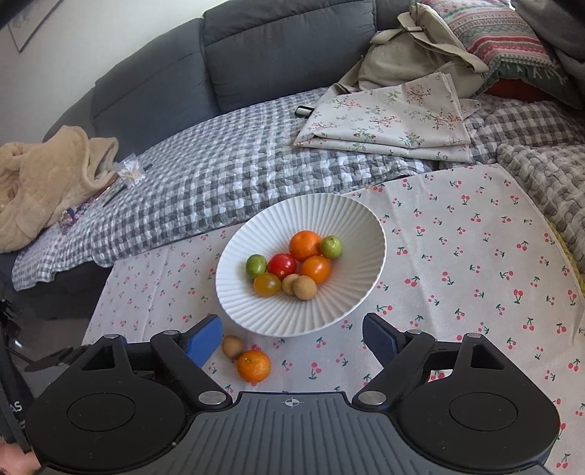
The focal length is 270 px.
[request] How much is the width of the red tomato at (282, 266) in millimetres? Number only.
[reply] 34
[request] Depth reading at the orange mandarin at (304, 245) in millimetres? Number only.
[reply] 335
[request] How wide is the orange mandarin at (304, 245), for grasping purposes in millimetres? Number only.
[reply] 43
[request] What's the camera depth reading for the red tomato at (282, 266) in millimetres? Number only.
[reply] 332
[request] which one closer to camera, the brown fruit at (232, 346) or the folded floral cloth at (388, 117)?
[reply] brown fruit
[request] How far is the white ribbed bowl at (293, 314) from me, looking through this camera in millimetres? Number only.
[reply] 293
